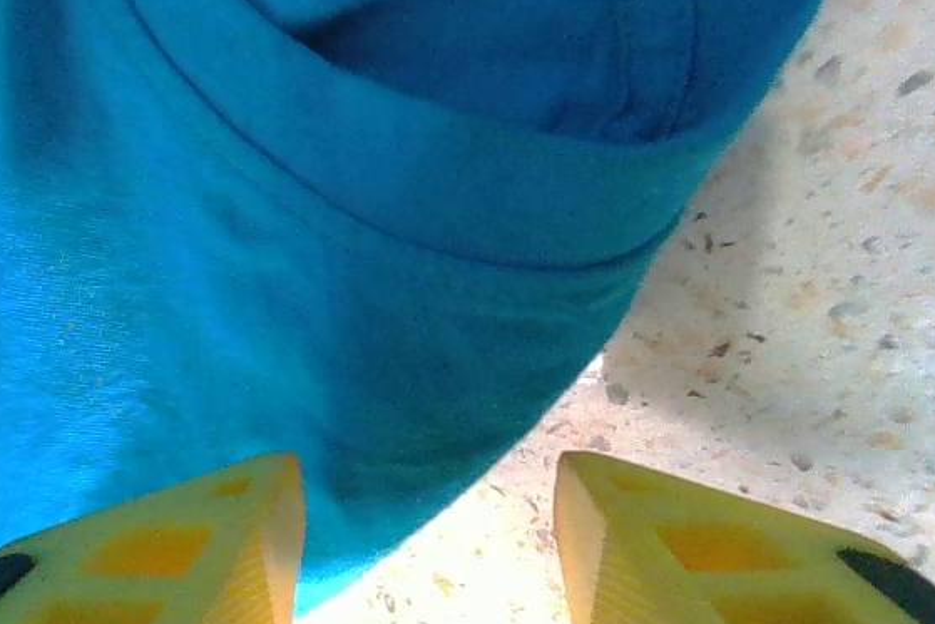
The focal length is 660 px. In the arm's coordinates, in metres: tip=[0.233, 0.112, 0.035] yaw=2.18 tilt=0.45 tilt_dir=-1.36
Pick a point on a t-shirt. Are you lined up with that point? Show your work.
T-shirt: at (300, 169)
Going straight down, the gripper lands at: (438, 471)
Offset right in the image ≈ -0.019 m
Offset up in the image ≈ 0.044 m
Image right, in the arm's axes = (cos(yaw), sin(yaw)) = (cos(2.18), sin(2.18)) = (-0.572, 0.820)
Image up, in the arm's axes = (-sin(yaw), cos(yaw)) = (-0.820, -0.572)
Move = offset right * image right + offset up * image up = -0.019 * (-0.572, 0.820) + 0.044 * (-0.820, -0.572) = (-0.025, -0.041) m
Target = tip + move = (0.233, 0.112) + (-0.025, -0.041) = (0.208, 0.071) m
Length of the move = sqrt((-0.025)^2 + (-0.041)^2) = 0.048 m
Lined up (within 0.02 m)? 0.048 >= 0.02, so no
